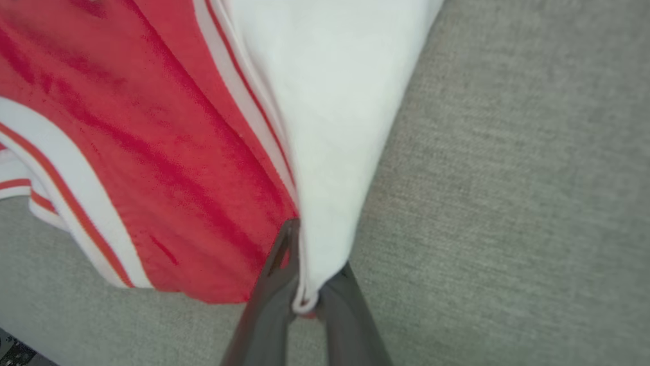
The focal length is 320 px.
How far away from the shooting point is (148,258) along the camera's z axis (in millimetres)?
117

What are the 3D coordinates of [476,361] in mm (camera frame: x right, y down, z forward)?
(46, 54, 96)

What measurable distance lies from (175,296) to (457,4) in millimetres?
143

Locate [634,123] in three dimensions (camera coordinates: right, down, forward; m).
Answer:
(0.086, -0.016, 0.093)

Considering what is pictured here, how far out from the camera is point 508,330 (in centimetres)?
9.5

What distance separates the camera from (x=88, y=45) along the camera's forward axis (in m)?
0.12

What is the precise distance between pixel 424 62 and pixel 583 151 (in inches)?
2.03

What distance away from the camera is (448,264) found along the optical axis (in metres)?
0.10

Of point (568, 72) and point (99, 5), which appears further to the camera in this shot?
point (99, 5)

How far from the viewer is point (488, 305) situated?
3.79 inches

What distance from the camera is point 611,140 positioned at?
3.69 inches

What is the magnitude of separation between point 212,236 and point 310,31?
0.252 ft

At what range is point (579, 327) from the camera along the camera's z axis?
9.2 cm

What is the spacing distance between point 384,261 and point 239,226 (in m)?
0.05

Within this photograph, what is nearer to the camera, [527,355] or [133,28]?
[527,355]

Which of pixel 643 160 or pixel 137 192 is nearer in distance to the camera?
pixel 643 160

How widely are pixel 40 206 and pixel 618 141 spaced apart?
21.4 centimetres

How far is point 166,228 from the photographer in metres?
0.12

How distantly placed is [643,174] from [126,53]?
0.17m

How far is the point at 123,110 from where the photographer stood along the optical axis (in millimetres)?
117

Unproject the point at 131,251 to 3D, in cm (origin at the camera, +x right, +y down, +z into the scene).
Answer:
(-7.7, 2.7, 11.8)
